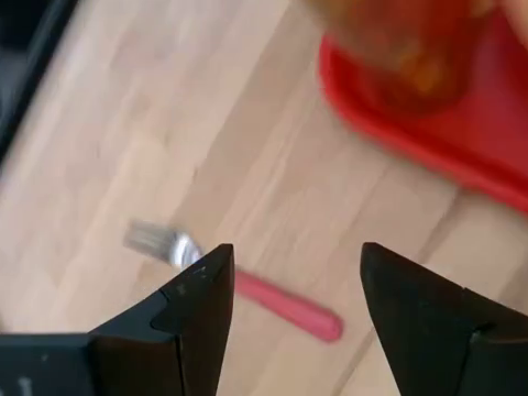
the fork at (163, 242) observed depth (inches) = 12.6
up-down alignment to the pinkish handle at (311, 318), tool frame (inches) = down: 4.1
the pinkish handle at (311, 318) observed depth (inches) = 9.7
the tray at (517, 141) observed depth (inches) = 8.2
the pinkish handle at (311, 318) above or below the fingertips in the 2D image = below
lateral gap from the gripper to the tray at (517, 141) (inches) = right: 5.5
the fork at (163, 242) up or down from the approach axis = down
